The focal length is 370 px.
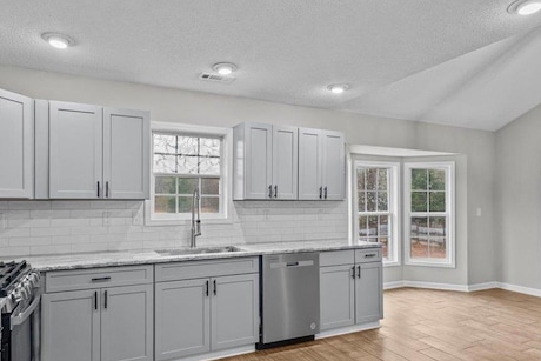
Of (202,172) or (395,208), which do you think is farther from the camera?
(395,208)

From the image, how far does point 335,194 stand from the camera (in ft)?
14.5

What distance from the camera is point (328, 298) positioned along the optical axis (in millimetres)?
3750

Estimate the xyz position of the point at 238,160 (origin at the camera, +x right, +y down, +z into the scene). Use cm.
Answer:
(-36, -21, 397)

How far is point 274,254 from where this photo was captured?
3.44 metres

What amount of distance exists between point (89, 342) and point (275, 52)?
267 centimetres

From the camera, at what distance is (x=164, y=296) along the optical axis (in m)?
2.90

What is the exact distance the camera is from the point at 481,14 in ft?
8.44

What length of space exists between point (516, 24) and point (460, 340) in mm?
2845

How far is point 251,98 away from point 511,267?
4824 mm

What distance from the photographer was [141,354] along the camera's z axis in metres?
2.79

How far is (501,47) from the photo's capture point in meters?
4.32

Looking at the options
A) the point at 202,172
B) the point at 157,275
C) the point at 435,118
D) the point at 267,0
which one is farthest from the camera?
the point at 435,118

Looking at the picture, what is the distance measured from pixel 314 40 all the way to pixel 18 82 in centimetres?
255

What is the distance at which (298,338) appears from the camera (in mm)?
3569

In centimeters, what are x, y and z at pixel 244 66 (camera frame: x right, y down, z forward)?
(-24, -100, 332)

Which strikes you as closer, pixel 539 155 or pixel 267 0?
pixel 267 0

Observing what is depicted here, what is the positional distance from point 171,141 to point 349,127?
2.37 m

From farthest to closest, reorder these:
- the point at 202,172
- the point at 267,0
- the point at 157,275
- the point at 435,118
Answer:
1. the point at 435,118
2. the point at 202,172
3. the point at 157,275
4. the point at 267,0

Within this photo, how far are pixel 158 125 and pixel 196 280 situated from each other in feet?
5.32

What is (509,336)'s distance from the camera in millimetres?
3834

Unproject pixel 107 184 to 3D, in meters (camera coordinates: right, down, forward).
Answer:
(-1.42, 0.03, 3.12)

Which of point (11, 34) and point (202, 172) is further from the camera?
point (202, 172)
